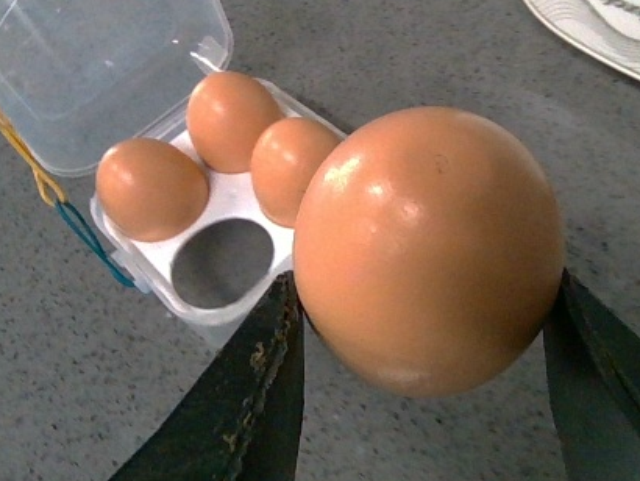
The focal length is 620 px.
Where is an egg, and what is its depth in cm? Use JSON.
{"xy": [430, 235], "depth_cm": 8.1}
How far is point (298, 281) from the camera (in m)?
0.092
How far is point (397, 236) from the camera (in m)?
0.082
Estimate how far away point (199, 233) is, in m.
0.261
